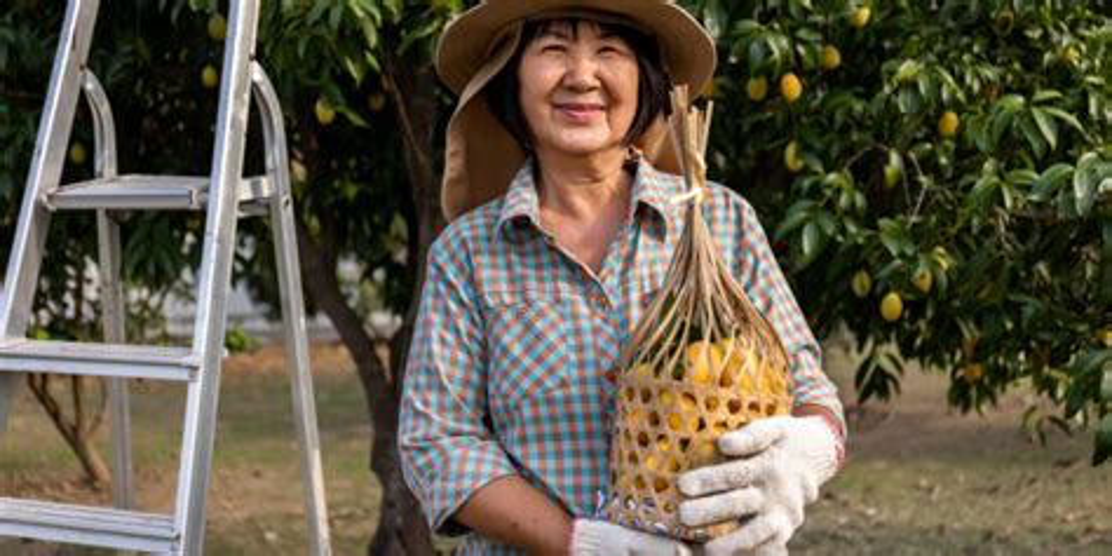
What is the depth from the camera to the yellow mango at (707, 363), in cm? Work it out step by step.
Edges: (704, 341), (704, 384)
Actual size across the line of sight ≈ 5.2 cm
Size in pixels = 384 − 341 = 43 px
Focal length ≈ 1740 px
Distance from the camera = focal length × actual size ÷ size in pixels = 1740 × 5.2 ÷ 43 = 210.4 cm
